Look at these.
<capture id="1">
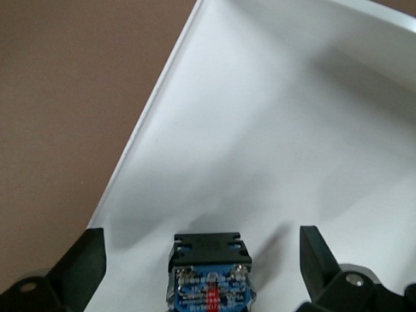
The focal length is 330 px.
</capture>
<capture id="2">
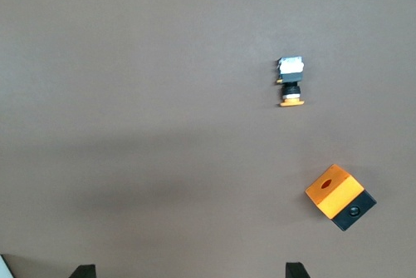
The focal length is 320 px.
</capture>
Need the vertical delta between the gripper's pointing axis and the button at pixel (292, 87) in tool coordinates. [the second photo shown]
up by 4.8 in
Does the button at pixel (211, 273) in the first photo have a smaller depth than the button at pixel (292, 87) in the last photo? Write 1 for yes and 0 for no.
1
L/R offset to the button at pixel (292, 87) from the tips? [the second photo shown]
right by 5.5 in
